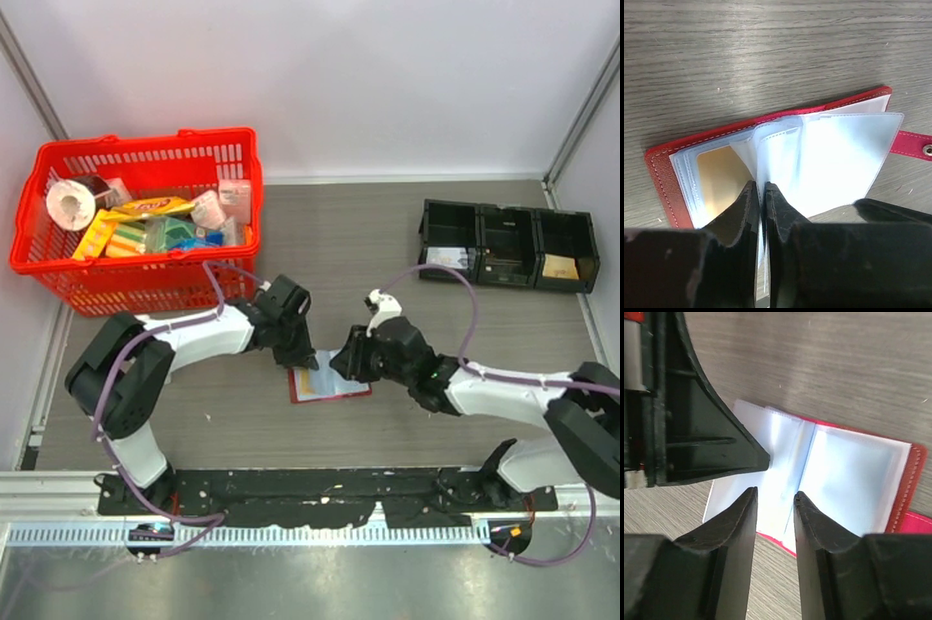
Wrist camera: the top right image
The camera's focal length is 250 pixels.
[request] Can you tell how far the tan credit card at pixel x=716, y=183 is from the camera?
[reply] approximately 15 cm
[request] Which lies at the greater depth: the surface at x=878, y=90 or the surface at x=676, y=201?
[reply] the surface at x=878, y=90
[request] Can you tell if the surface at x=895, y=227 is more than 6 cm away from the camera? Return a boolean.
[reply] false
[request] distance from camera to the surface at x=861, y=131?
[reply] approximately 17 cm
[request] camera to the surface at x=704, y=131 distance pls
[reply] approximately 13 cm
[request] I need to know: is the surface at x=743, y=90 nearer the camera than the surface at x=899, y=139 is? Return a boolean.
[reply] true
